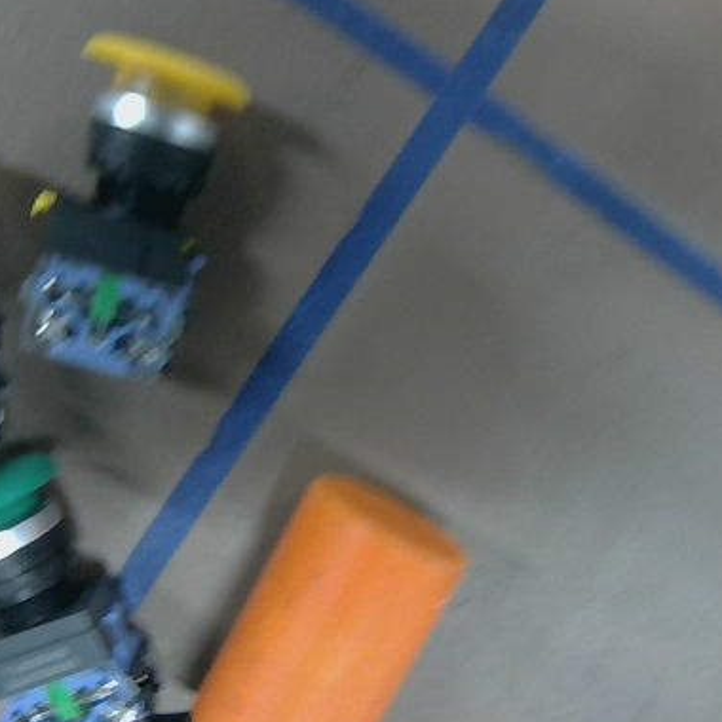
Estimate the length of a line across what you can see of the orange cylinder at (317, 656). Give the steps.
Actual size ≈ 4.3 cm
Edges: (242, 615), (392, 698)
Apparent size = √((392 - 242)² + (698 - 615)²) = 171 px
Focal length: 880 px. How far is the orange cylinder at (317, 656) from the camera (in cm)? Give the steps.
Depth = focal length · actual size / apparent size = 880 · 4.3 / 171 = 22.1 cm
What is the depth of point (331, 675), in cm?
21.5
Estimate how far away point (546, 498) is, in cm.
26.1
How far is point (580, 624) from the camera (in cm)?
26.8
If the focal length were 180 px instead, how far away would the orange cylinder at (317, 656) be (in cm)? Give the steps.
Depth = focal length · actual size / apparent size = 180 · 4.3 / 171 = 4.5 cm
